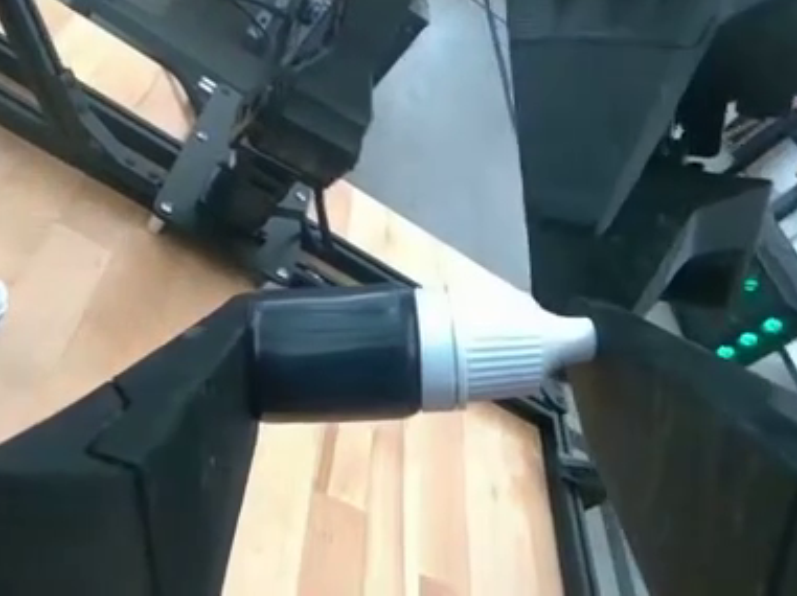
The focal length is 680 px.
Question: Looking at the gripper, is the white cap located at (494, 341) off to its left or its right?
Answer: right

